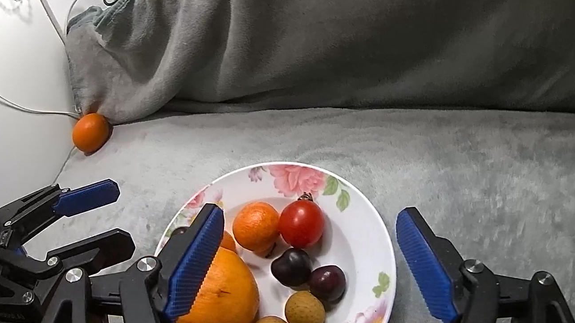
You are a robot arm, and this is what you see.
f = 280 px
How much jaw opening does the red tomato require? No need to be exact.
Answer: 3 cm
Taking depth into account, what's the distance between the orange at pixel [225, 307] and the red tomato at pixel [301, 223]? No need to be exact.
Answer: 7 cm
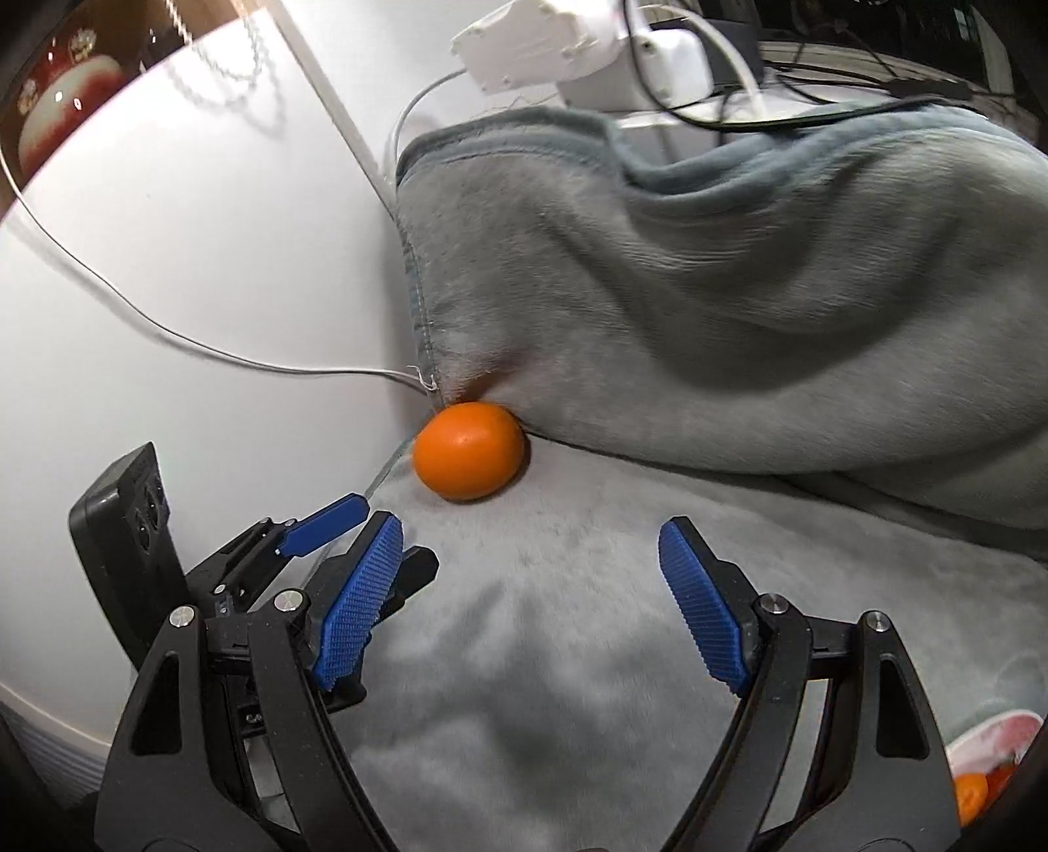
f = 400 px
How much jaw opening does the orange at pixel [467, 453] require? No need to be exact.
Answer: 7 cm
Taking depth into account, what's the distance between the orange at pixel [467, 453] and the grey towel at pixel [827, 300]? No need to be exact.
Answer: 21 cm
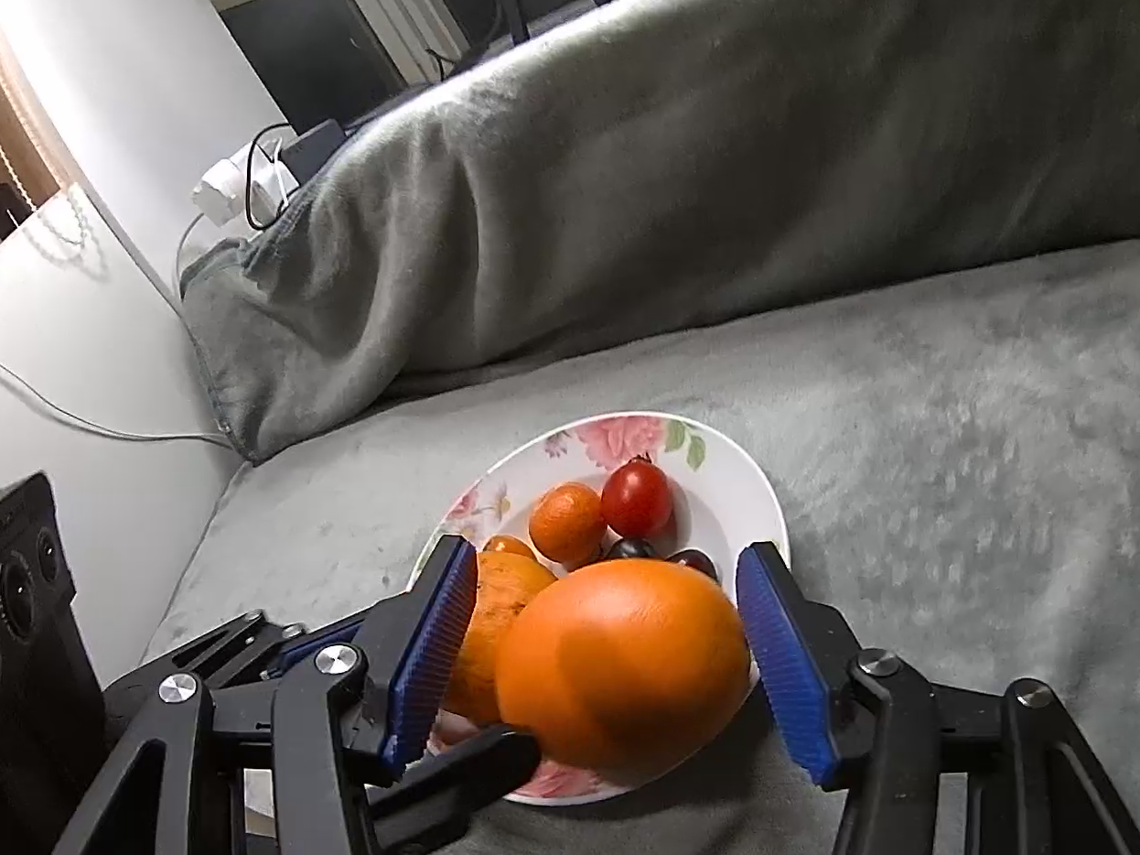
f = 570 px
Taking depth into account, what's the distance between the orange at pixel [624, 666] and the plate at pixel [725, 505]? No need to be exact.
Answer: 11 cm
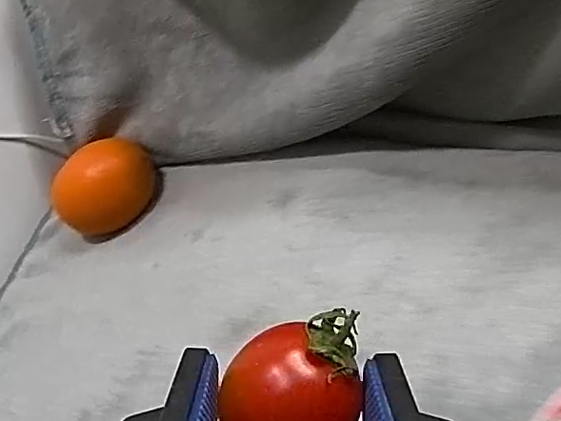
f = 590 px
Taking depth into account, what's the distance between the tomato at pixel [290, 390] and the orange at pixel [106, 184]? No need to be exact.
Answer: 30 cm
